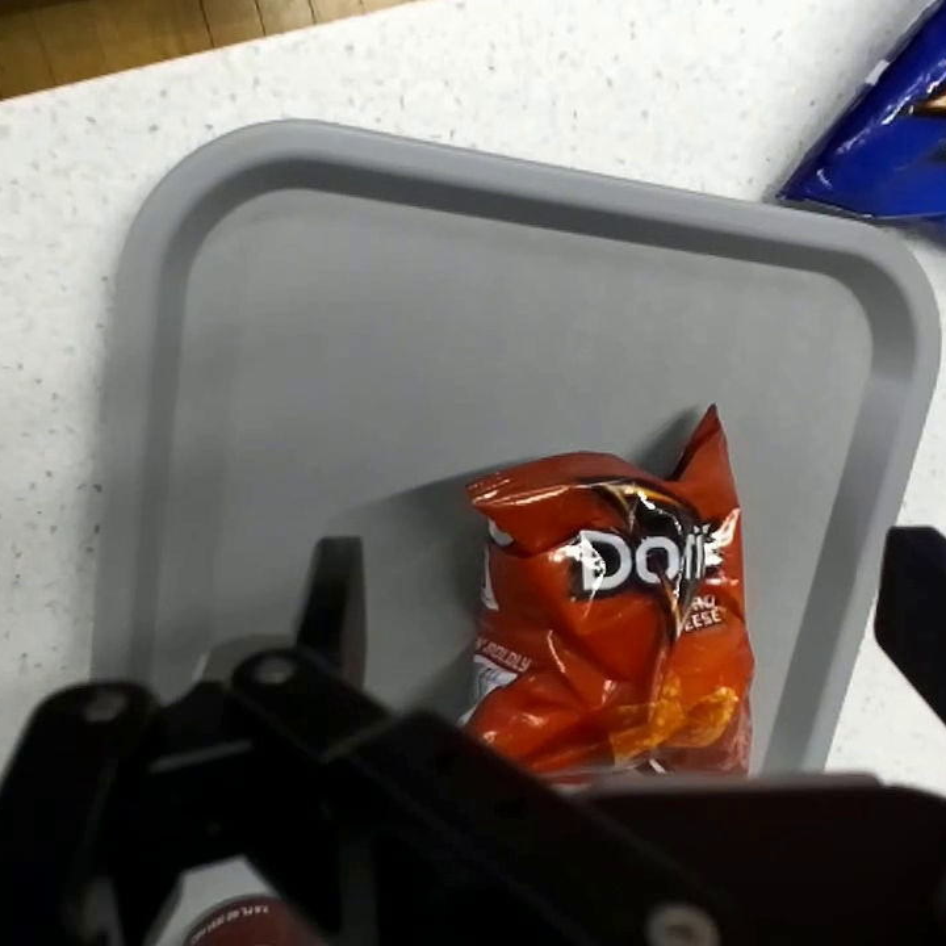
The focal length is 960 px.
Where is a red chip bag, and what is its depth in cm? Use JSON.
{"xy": [611, 645], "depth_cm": 31.3}
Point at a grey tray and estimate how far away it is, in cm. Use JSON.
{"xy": [418, 313], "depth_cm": 33.0}
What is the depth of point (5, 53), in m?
1.038
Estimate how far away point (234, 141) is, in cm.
28.5
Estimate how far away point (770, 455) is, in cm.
38.3
